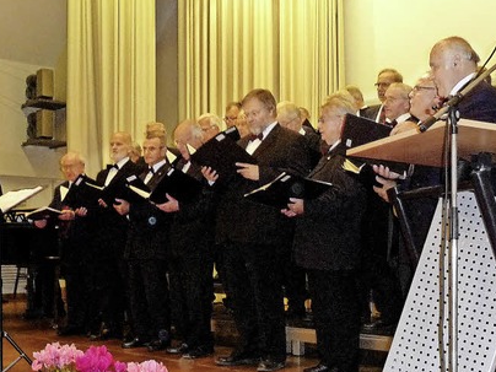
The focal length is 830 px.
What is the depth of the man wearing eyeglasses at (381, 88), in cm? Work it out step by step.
Endpoints: (394, 69), (369, 118)
Real size ≈ 33.8 cm
Size in the image = √((394 − 369)² + (118 − 69)²) = 55 px
Distance = focal length × real size / size in the image = 830 × 33.8 / 55 = 510.1 cm
